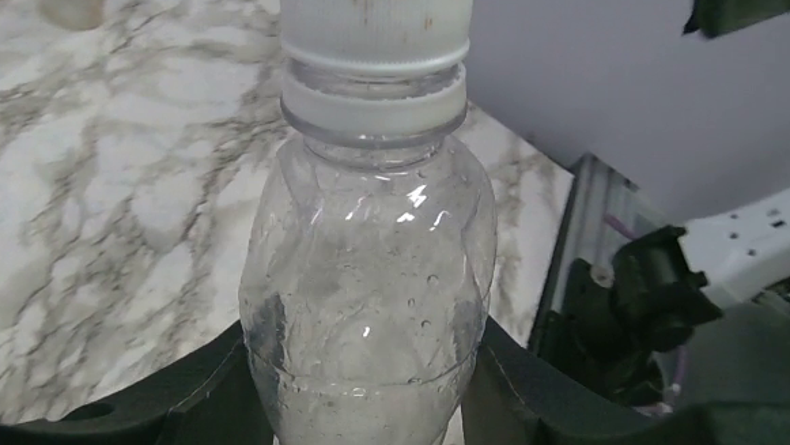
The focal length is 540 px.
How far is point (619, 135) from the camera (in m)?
0.71
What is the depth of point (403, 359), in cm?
9.4
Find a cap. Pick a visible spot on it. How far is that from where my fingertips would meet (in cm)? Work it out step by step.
Where the fingertips would meet: at (370, 312), depth ≈ 14.9 cm
Cap: at (377, 0), depth ≈ 6.9 cm
Forward = object depth - fingertip depth = 6.9 - 14.9 = -8.0 cm
Right of the fingertips ≈ 0.4 cm
Down from the fingertips ≈ -5.1 cm
Straight-line distance = √(forward² + right² + down²) = √((-8.0)² + 0.4² + (-5.1)²) = 9.5 cm
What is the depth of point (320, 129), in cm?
8.2
